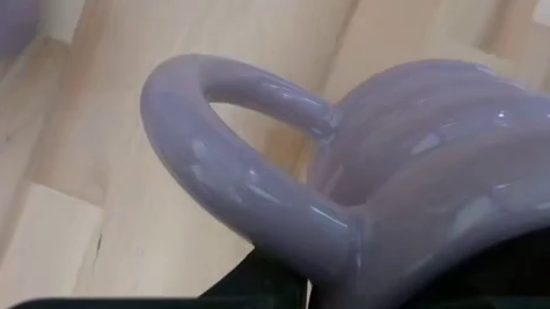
How far off is the ribbed lilac mug at (466,210) from whoever took this picture?

The camera is 6.3 cm from the ribbed lilac mug at (466,210).

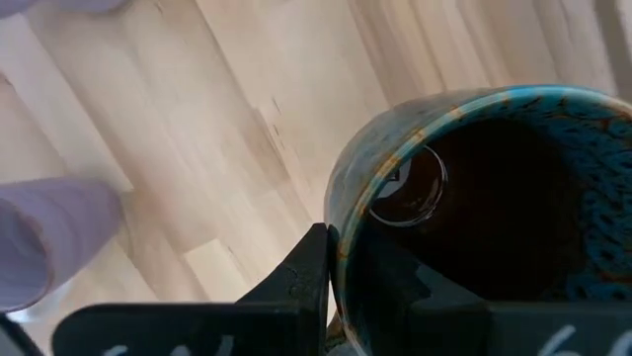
How far off is the teal-speckled lip at (561,93) from whoever took this picture?

The camera is 8.3 cm from the teal-speckled lip at (561,93).

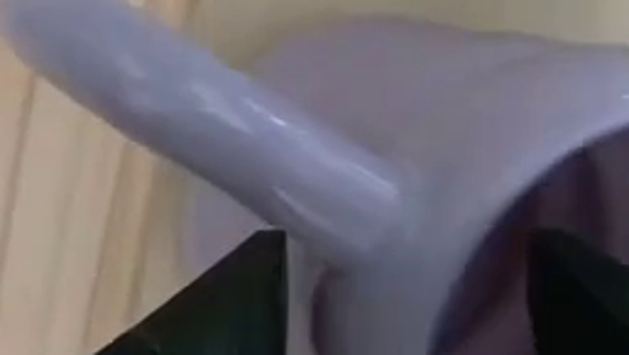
How far off is the handle at (199,118) from whoever took this picture?

The camera is 9.9 cm from the handle at (199,118).

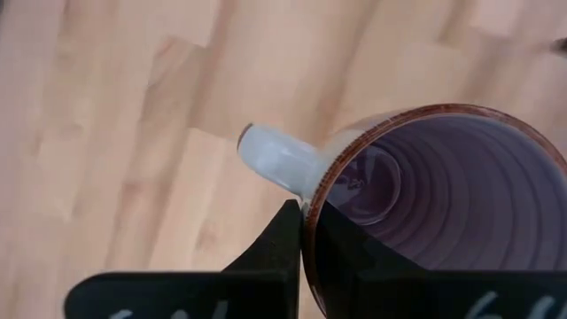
How far off is the point at (66,75) from whoever took this picture?

The camera is 27.8 cm from the point at (66,75).

